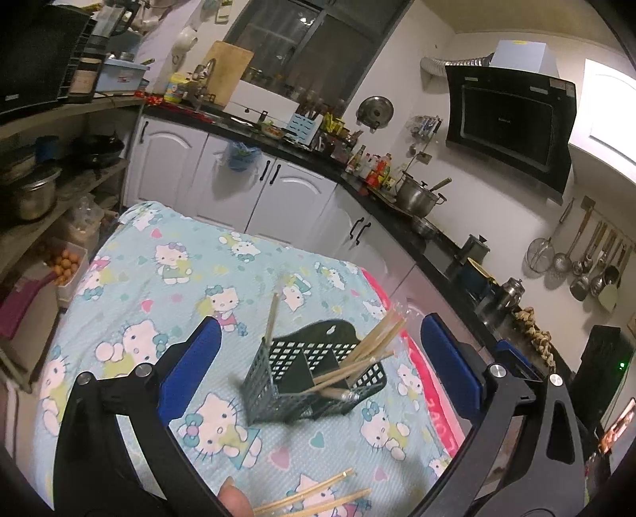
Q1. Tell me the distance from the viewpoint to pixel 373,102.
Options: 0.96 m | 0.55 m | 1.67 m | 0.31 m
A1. 1.67 m

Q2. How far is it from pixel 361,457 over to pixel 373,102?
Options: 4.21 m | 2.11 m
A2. 2.11 m

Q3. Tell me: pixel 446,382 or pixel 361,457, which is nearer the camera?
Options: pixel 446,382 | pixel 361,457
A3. pixel 446,382

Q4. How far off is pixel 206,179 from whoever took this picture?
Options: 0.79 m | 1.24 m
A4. 1.24 m

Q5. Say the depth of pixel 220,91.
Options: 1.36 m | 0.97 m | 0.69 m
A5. 1.36 m

